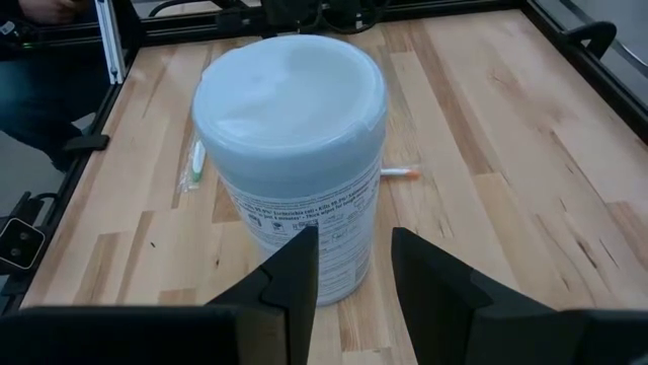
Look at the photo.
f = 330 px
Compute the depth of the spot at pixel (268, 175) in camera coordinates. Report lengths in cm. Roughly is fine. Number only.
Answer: 16
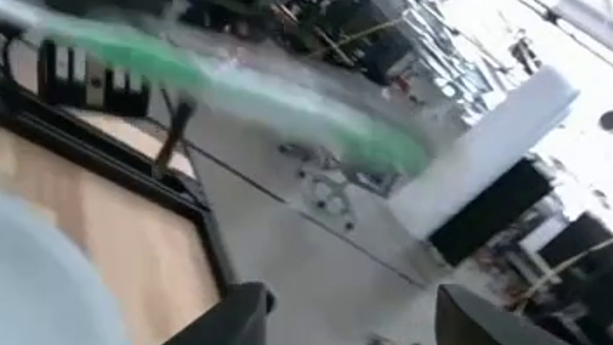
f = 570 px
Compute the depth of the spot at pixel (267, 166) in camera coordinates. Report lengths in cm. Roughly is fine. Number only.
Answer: 451
